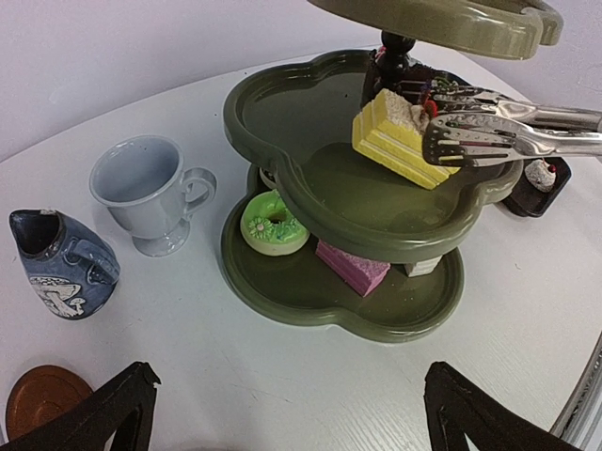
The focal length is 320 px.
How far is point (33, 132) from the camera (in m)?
0.404
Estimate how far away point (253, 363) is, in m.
0.249
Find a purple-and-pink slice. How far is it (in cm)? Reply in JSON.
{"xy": [360, 272], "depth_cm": 27.3}
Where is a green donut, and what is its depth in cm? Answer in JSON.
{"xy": [270, 229], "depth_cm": 29.3}
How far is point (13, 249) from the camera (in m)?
0.290
